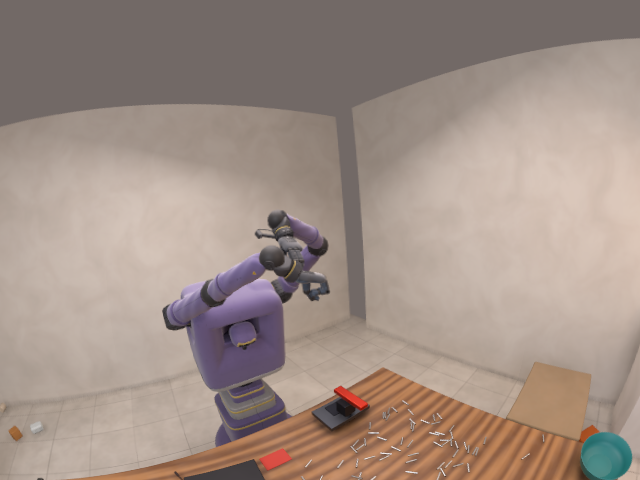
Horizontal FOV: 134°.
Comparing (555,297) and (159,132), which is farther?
(159,132)

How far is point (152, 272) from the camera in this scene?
2.054m

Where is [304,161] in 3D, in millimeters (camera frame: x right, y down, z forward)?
(-169, -855, 2894)

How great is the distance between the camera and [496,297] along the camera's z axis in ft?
5.951

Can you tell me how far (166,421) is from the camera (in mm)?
1554

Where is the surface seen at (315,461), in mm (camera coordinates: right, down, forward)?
(-14, 684, 651)

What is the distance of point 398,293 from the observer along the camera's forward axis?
8.758 feet

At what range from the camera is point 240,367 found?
3.519 feet

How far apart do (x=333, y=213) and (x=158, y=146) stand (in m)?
2.019

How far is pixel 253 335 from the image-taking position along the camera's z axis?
106.4 centimetres

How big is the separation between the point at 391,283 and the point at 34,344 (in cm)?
358.0

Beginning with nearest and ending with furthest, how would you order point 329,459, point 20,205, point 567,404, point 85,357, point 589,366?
1. point 329,459
2. point 567,404
3. point 589,366
4. point 20,205
5. point 85,357

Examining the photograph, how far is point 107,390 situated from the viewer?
1.746 meters

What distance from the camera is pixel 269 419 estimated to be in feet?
3.953

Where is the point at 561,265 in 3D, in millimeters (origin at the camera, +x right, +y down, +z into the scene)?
(1663, 176, 1361)

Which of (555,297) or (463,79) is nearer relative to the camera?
(555,297)

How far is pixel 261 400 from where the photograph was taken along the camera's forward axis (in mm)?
1220

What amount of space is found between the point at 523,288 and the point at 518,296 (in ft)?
0.252

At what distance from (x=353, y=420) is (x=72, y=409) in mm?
2538

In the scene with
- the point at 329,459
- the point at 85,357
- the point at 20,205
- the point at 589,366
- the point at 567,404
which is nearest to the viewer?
the point at 329,459

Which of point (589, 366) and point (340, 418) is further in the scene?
point (589, 366)

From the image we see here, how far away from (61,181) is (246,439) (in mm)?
2338

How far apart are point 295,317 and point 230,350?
1.938m
